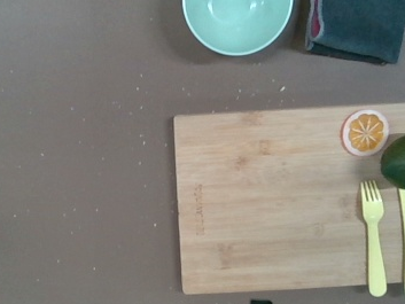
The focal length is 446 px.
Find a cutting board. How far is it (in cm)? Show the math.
Pixel: (304, 199)
Edges: (306, 108), (316, 286)
Span in the image = √((316 − 306)² + (286 − 108)²) = 178 px
True span ≈ 23.7 cm
Distance = focal length × true span ÷ span in the image = 446 × 23.7 ÷ 178 = 59.4 cm
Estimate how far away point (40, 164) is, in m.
0.57
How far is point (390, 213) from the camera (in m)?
0.56
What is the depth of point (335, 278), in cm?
58.1
